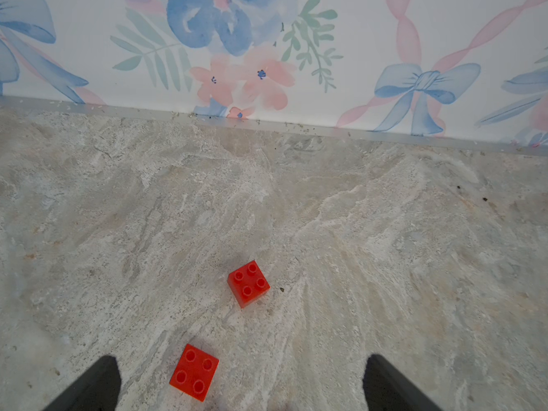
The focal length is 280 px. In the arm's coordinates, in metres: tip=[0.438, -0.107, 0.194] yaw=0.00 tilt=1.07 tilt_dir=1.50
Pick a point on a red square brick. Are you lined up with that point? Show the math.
Red square brick: at (194, 372)
Spot straight below the gripper: (216, 390)
Error right in the picture ≈ -0.019 m
Error up in the picture ≈ 0.012 m
Picture right, in the arm's axes = (cos(yaw), sin(yaw)) = (cos(0.00), sin(0.00)) = (1.000, 0.000)
Picture up, in the arm's axes = (-sin(yaw), cos(yaw)) = (0.000, 1.000)
Move = error right × picture right + error up × picture up = -0.019 × (1.000, 0.000) + 0.012 × (0.000, 1.000) = (-0.019, 0.012) m
New position = tip + move = (0.438, -0.107) + (-0.019, 0.012) = (0.419, -0.095) m
Length of the move = √((-0.019)² + 0.012²) = 0.022 m
Lined up (within 0.02 m)? 0.022 ≥ 0.02, so no
